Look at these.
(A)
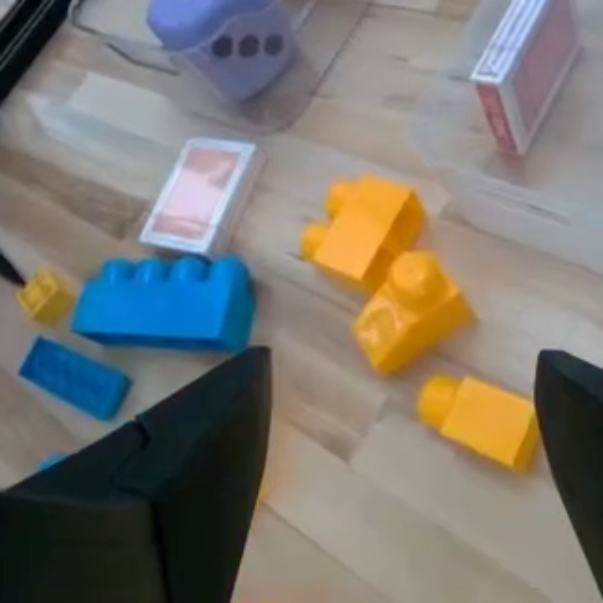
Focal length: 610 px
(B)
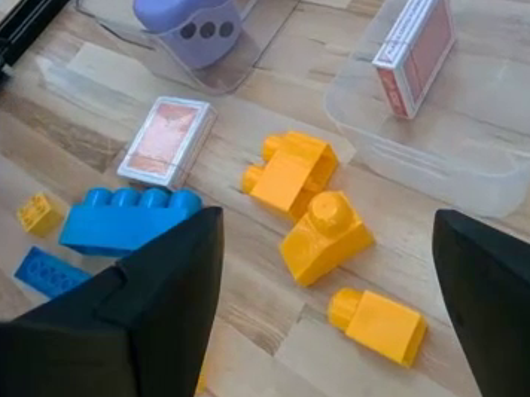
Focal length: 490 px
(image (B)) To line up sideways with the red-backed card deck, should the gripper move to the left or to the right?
left
